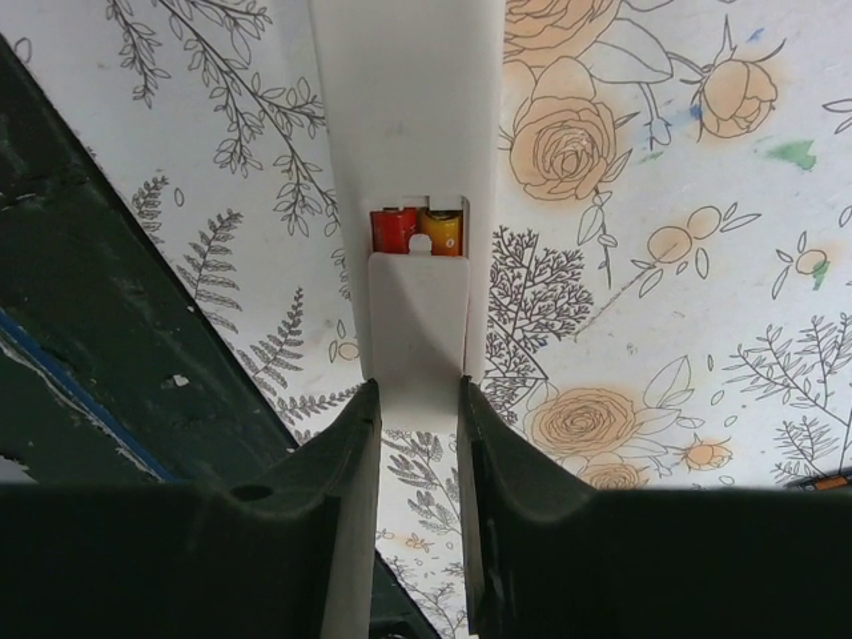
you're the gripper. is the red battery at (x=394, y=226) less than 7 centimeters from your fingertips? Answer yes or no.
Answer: yes
